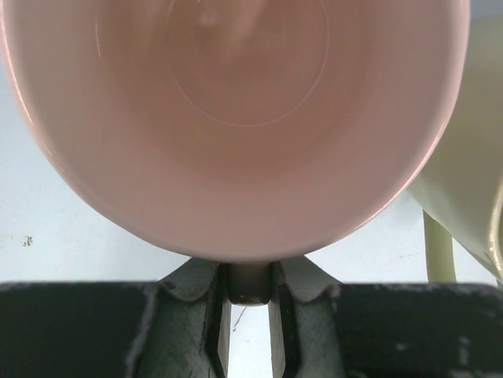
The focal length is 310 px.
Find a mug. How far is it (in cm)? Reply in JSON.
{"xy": [238, 133], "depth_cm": 12.3}
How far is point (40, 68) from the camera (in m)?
0.077
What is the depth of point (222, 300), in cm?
9.0
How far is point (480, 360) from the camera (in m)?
0.029
